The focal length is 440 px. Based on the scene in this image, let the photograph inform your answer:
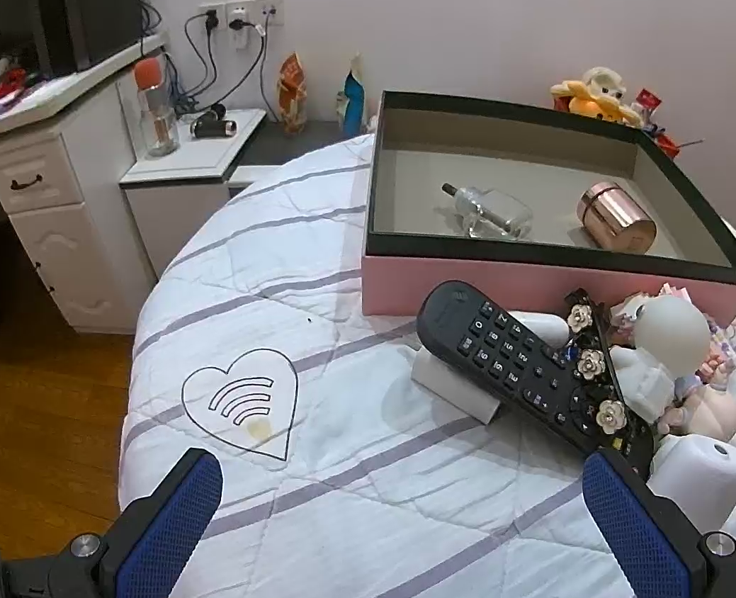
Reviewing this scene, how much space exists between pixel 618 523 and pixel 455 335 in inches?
4.59

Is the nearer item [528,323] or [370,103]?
[528,323]

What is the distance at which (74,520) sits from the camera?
29.92 inches

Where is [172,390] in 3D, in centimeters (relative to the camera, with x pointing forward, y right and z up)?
(21.9, -10.8, -4.9)

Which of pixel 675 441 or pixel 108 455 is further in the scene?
pixel 108 455

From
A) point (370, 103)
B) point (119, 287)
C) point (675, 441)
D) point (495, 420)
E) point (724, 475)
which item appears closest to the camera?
point (724, 475)

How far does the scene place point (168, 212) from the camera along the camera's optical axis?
101.8cm

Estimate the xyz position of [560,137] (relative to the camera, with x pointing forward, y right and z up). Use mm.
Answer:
(394, 193, 168)

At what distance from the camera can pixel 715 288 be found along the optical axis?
227mm

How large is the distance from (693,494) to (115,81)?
122.3 cm

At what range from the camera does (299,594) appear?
15.0cm

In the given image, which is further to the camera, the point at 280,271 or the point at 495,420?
the point at 280,271

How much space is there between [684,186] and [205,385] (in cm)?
40.8

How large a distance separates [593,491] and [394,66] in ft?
3.996

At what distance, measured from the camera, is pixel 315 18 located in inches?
39.45

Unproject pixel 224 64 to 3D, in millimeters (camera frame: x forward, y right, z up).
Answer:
(1086, -420, 680)

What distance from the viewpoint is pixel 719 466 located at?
5.30 inches

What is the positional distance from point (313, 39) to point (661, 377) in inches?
46.77

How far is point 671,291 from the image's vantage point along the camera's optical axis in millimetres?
214

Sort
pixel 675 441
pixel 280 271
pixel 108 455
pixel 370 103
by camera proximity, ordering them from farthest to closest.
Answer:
1. pixel 370 103
2. pixel 108 455
3. pixel 280 271
4. pixel 675 441

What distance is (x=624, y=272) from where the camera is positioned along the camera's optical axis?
0.227 metres

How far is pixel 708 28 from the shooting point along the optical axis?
81.1 cm

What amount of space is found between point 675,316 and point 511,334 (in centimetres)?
9.0
